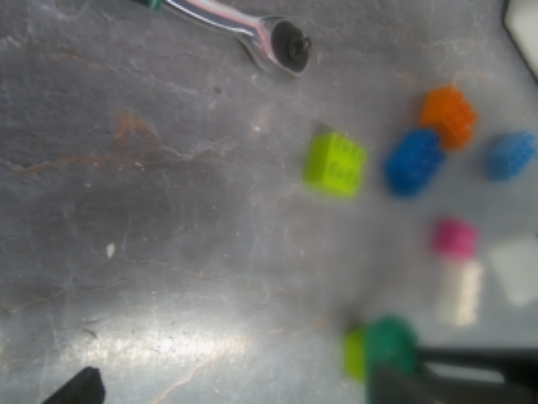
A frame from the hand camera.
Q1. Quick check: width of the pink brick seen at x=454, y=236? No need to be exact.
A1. Approx. 0.04 m.

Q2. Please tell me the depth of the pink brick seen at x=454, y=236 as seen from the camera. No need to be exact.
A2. Approx. 0.26 m.

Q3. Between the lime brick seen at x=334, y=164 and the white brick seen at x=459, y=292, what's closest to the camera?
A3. The lime brick.

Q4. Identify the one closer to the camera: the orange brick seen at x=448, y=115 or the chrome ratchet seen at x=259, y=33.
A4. The chrome ratchet.

